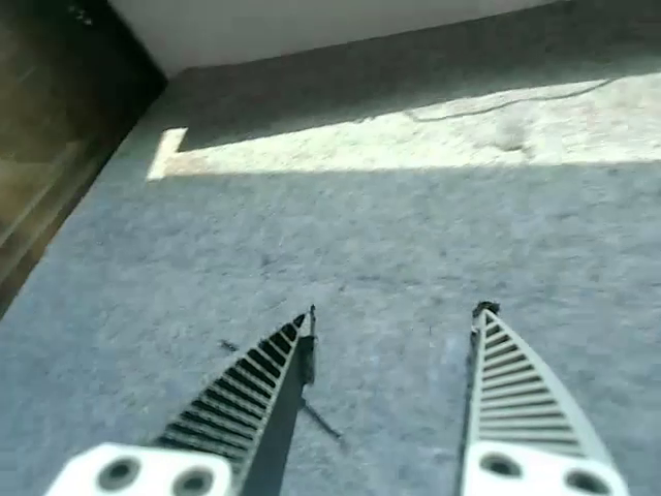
**Find the distance between the spot at pixel (468,241) and the camera.**
Approx. 273 millimeters

**Find the distance between the spot at pixel (56,360) and the camera.**
Approx. 356 millimeters

**Find the distance between the spot at pixel (117,355) and the camera.**
Approx. 333 millimeters

**Find the distance between the spot at pixel (55,217) and the camera.**
Approx. 481 millimeters

**Find the distance between the spot at pixel (86,79) and the camera.**
Approx. 510 millimeters

**Find the distance between the spot at pixel (601,215) and the camera.**
Approx. 251 millimeters

**what is distance between the spot at pixel (86,79) and the spot at pixel (55,217)**
Approx. 156 millimeters

**What is the distance between the camera and the spot at pixel (321,120)?**
Approx. 399 millimeters

